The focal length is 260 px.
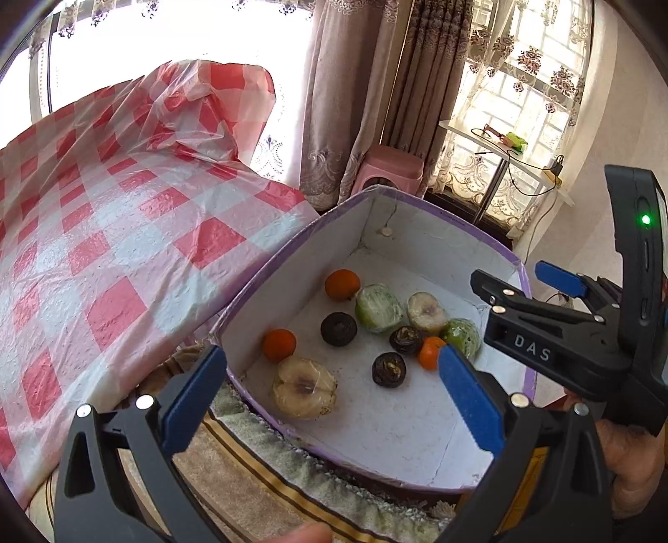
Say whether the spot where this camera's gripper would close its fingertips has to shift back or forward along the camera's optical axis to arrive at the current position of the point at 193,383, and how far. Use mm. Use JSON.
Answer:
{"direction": "back", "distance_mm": 56}

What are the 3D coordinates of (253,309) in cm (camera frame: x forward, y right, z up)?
(21.2, -6.8, -3.0)

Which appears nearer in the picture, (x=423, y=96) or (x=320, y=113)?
(x=320, y=113)

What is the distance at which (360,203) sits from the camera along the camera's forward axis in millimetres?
324

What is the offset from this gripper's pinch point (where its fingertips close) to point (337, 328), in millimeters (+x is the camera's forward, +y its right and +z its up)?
(151, 6, -25)

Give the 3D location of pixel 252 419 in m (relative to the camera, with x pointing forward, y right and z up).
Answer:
(0.151, -0.055, -0.099)

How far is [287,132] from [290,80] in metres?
0.24

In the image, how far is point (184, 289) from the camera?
182 mm

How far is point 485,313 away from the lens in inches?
13.61

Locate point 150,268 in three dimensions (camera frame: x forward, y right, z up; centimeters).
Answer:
(18.8, -16.2, 0.6)

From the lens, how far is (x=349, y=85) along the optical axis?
0.80 metres

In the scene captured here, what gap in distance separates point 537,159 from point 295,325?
187.8cm

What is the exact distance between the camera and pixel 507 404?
0.06 meters

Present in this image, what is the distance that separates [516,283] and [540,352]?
0.25 metres

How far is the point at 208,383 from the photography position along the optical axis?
0.08m

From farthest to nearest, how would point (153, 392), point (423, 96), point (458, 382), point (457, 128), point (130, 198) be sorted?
1. point (423, 96)
2. point (457, 128)
3. point (130, 198)
4. point (153, 392)
5. point (458, 382)

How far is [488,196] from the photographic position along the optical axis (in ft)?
3.87

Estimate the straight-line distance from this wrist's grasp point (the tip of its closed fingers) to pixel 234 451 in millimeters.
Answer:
93

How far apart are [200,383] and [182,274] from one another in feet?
0.47

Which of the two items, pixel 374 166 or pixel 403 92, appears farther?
pixel 403 92

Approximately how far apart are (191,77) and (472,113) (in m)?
1.70

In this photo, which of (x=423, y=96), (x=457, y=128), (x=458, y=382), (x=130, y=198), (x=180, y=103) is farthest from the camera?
(x=423, y=96)

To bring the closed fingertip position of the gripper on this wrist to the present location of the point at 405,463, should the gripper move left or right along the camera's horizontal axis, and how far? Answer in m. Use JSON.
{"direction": "right", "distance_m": 0.075}

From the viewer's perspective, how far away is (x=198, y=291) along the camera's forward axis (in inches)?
7.21

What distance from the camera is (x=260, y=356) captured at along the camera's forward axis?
0.866 feet

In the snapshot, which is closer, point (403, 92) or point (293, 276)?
point (293, 276)

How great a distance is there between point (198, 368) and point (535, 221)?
1.70 metres
